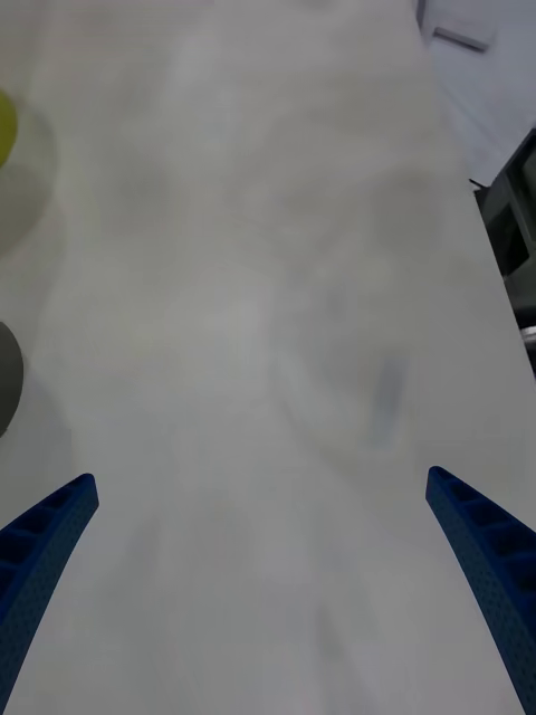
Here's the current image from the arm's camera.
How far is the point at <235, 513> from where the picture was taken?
340 mm
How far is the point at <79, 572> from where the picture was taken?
353 mm
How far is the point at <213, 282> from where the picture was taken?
389 mm
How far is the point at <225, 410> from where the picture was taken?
360 mm
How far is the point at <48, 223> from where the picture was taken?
438 mm
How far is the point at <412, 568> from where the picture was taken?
308 mm
